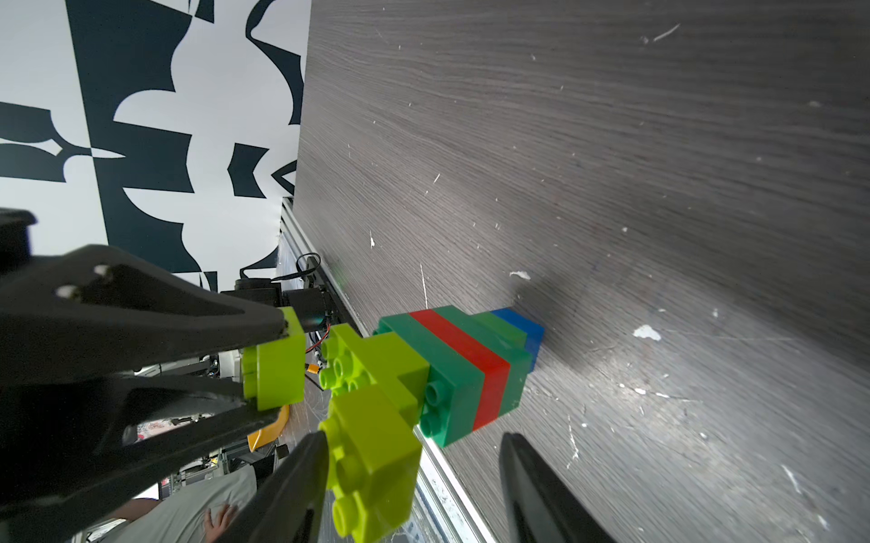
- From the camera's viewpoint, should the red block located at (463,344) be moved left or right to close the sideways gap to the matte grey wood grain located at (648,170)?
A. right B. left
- A
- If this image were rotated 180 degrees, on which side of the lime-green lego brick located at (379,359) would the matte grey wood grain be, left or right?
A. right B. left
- B
